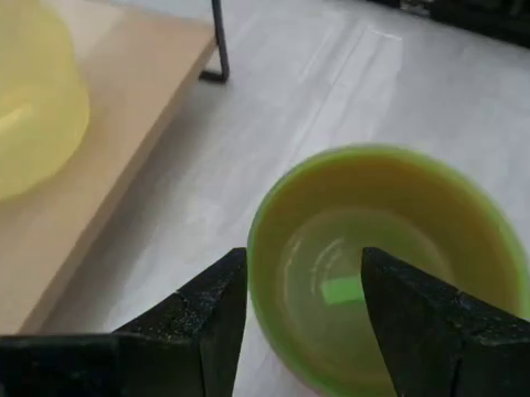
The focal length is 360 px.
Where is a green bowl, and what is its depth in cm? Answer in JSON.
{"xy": [369, 196], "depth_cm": 18.8}
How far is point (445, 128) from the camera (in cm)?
27.1
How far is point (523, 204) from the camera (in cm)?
23.8
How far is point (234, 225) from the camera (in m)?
0.23
